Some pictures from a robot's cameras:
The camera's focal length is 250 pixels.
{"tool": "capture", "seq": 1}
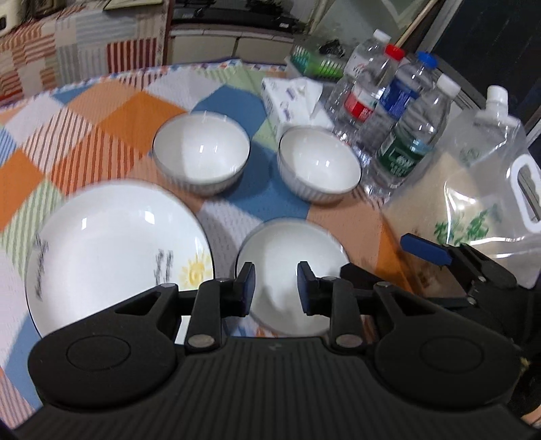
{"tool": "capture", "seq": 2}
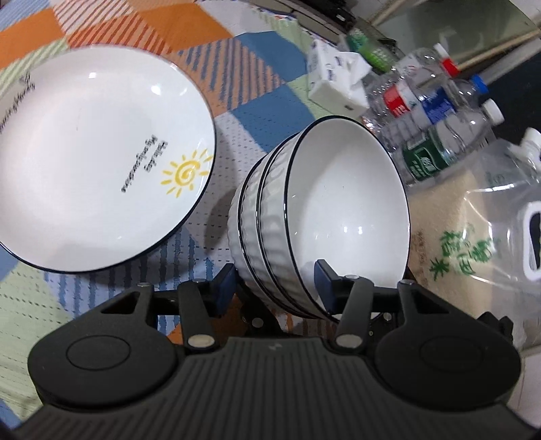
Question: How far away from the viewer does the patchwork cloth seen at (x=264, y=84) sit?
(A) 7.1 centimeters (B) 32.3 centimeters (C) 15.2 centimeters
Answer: (B)

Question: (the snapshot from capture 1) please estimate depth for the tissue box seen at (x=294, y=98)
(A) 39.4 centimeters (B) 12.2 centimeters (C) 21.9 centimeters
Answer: (A)

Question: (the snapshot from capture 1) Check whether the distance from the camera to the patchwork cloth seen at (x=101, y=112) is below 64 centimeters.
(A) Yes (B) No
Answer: (A)

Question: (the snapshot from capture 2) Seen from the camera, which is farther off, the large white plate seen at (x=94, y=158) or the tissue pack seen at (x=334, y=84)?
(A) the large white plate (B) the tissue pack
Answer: (B)

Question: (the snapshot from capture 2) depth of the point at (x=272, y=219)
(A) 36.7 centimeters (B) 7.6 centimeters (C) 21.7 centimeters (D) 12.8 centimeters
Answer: (D)

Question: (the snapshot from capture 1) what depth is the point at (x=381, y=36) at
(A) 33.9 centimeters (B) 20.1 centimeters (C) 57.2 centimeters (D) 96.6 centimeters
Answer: (A)

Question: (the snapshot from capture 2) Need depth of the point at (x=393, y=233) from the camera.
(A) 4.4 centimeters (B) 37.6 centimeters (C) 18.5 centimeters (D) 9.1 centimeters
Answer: (C)

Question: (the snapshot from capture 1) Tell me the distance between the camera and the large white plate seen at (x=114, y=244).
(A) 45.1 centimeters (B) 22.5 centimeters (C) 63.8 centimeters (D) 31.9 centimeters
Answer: (B)

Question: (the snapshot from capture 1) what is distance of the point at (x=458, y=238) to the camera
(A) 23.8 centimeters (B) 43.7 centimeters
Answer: (A)

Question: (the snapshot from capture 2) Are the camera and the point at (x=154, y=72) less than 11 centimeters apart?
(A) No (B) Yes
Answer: (A)

